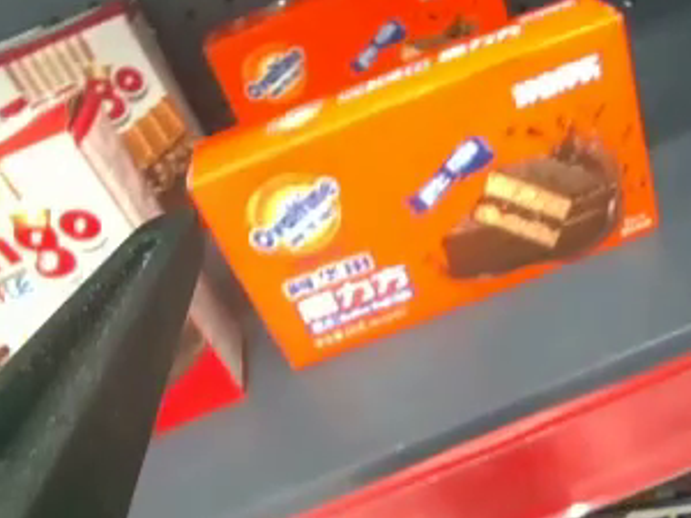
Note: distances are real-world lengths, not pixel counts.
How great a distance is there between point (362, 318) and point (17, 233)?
13.7 centimetres

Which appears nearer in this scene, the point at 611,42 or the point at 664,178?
the point at 611,42

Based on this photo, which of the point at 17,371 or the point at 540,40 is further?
the point at 540,40

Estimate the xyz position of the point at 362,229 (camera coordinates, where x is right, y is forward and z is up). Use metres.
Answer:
(0.008, 0.306, 0.012)

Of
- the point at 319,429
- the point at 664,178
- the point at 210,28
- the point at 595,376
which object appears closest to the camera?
the point at 595,376

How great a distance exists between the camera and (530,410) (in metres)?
0.27

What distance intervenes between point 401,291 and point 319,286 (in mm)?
35

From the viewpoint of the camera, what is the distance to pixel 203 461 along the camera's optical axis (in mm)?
319

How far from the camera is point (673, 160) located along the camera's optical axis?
1.191 ft

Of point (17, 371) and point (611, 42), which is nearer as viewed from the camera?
point (17, 371)

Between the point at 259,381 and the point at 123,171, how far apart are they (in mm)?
110

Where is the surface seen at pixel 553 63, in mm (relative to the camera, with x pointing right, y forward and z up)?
(79, 278, 73)

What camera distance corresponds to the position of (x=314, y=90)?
0.47 m

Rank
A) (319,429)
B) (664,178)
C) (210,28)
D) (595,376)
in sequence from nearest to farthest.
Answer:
(595,376) → (319,429) → (664,178) → (210,28)

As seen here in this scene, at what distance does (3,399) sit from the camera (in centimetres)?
8.8

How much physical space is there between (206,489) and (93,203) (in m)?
0.12

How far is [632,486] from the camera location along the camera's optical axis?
0.27 meters

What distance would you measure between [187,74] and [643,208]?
306 mm

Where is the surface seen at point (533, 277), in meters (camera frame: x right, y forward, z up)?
(0.084, 0.329, -0.008)

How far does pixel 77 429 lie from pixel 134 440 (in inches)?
0.63

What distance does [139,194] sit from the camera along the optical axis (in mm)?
310

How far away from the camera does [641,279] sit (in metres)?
0.30

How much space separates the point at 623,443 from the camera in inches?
10.43
